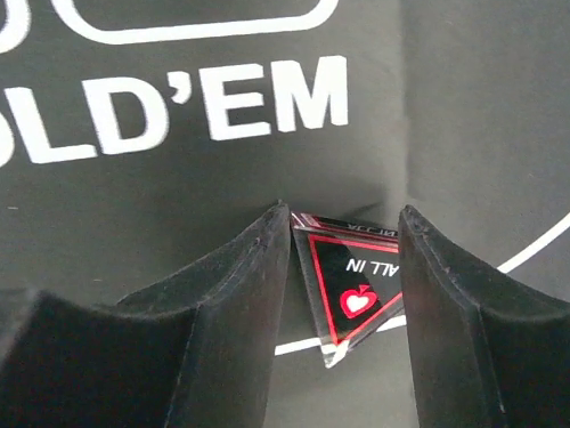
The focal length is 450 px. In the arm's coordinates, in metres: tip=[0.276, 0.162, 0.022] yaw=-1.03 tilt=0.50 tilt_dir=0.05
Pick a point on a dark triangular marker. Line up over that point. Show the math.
Dark triangular marker: pixel (350, 267)
Where the gripper would land: (336, 204)
Gap right in the picture ≈ 0.005 m
Gap up in the picture ≈ -0.025 m
Picture right, in the arm's axes = (cos(yaw), sin(yaw)) = (cos(-1.03), sin(-1.03)) = (0.515, -0.857)
Picture up, in the arm's axes = (-sin(yaw), cos(yaw)) = (0.857, 0.515)
Move = gap right * picture right + gap up * picture up = 0.005 * (0.515, -0.857) + (-0.025) * (0.857, 0.515) = (-0.019, -0.017) m
Target = tip + move = (0.276, 0.162) + (-0.019, -0.017) = (0.257, 0.145) m
Length of the move = sqrt((-0.019)^2 + (-0.017)^2) = 0.025 m
Lined up already (within 0.02 m)? 0.025 >= 0.02, so no
